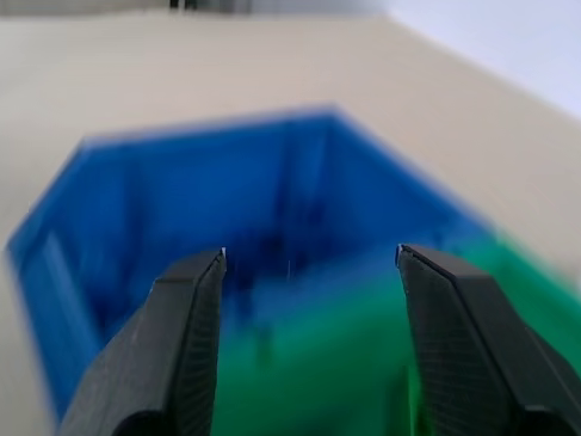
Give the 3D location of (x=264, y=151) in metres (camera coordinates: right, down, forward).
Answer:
(-0.014, -0.036, 0.259)

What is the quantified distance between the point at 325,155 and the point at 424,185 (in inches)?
2.68

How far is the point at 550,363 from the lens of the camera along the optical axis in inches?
2.44

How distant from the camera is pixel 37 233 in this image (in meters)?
0.20

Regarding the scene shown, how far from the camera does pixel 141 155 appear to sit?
226 millimetres

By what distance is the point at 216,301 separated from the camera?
91 millimetres

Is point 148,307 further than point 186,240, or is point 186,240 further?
point 186,240

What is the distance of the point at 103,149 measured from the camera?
0.698 ft

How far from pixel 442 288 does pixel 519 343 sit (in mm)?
16

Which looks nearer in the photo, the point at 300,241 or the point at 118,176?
the point at 118,176

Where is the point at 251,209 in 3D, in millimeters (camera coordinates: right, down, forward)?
(-23, -5, 274)

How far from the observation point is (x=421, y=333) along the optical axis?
0.287 ft

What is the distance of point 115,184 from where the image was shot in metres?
0.22

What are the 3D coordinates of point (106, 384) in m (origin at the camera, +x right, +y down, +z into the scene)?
(-0.024, 0.022, 0.060)

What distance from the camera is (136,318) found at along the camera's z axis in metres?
0.07

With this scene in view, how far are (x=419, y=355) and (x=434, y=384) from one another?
0.45 inches

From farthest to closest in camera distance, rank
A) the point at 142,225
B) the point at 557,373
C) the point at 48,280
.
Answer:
the point at 142,225 > the point at 48,280 > the point at 557,373

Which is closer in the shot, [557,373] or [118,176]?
[557,373]

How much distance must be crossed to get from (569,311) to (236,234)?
17.2 centimetres

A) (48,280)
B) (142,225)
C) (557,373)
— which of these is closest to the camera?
(557,373)

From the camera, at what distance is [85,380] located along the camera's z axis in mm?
61

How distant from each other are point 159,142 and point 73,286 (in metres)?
0.09
